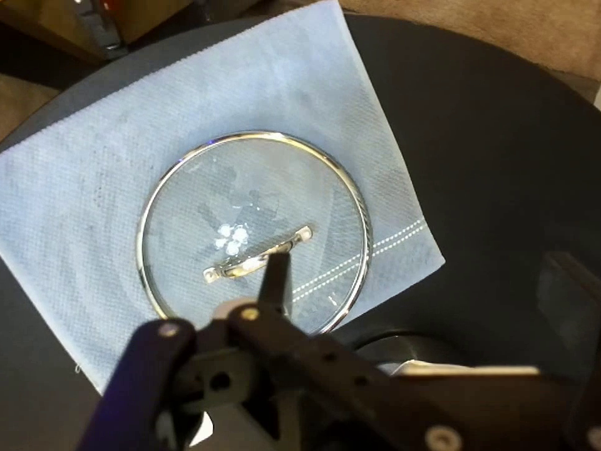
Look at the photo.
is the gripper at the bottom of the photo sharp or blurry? it looks blurry and out of focus.
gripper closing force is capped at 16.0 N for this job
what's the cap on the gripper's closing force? it's capped at 16.0 N.
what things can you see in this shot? a glass lid with a metal handle, a light blue cloth, a dark round table and part of a dark gripper.
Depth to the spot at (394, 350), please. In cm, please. 54.1 centimetres.
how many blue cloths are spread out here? just one
